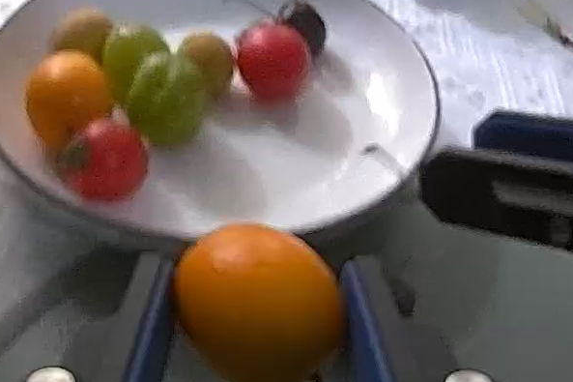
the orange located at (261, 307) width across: 0.03 m
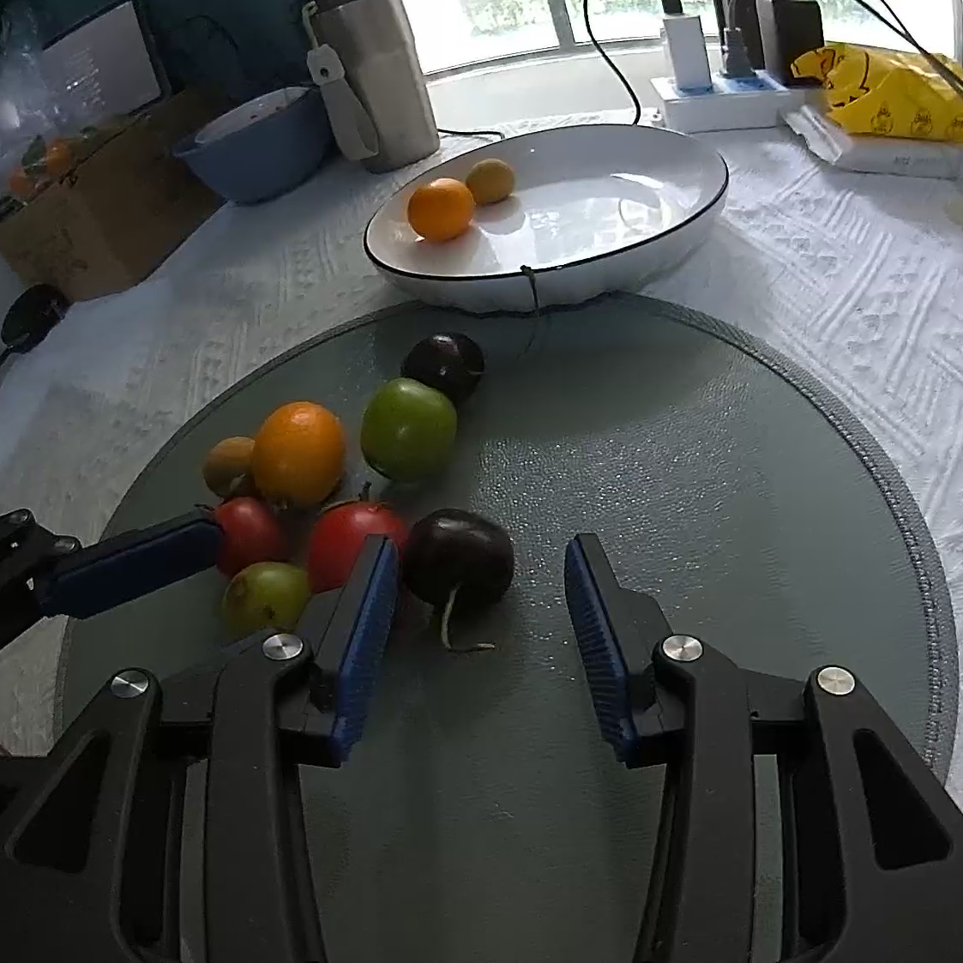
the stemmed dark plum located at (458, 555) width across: 0.03 m
